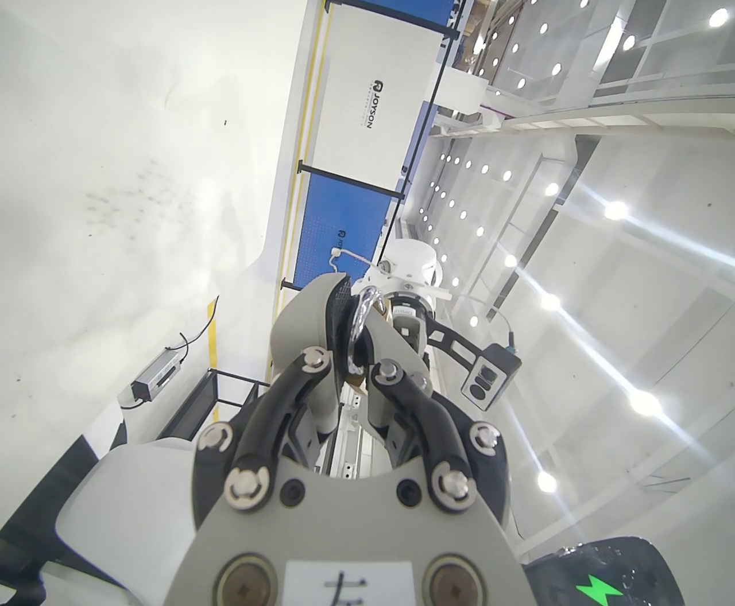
Operator: How much further from the camera does the surface at (601, 41) appear to be than the surface at (310, 166) in feet?
Robot: 12 ft
Operator: the depth at the surface at (560, 462) in feet?
Robot: 23 ft
Operator: Could you tell me how far apart the surface at (310, 166) and the surface at (560, 462) really are in feet?
Robot: 31 ft
Operator: the surface at (627, 347) further than 33 ft from cam
Yes or no?
Robot: no
Operator: Determine whether the surface at (235, 181) is positioned farther from the camera than the surface at (425, 29). Yes or no?
Robot: no
Operator: What distance is the surface at (114, 528) from the camera at in feet?
Robot: 1 ft
